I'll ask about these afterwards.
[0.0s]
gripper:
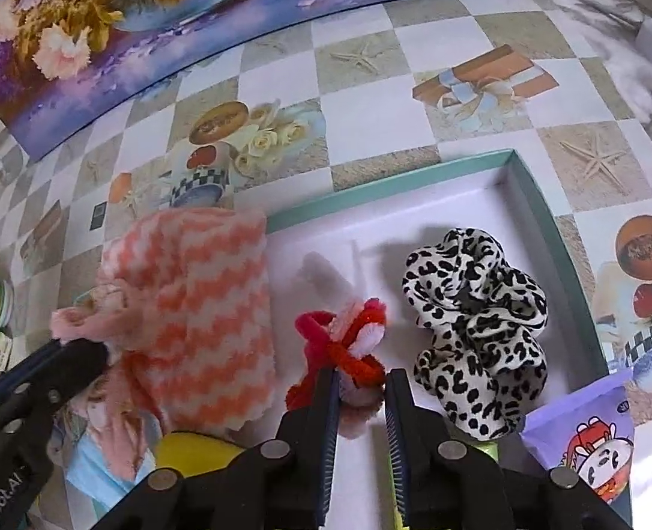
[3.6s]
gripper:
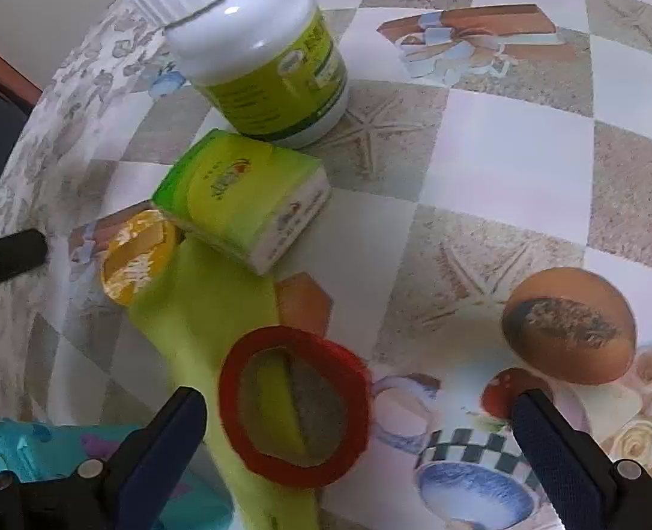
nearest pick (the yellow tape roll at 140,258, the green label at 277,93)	The green label
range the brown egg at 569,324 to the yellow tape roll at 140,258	18.0 cm
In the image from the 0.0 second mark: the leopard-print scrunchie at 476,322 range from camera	14.3 cm
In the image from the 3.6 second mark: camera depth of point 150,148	20.8 cm
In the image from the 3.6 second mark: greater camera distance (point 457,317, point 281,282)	Point 281,282
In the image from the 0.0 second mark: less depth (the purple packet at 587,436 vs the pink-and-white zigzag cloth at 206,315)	The purple packet
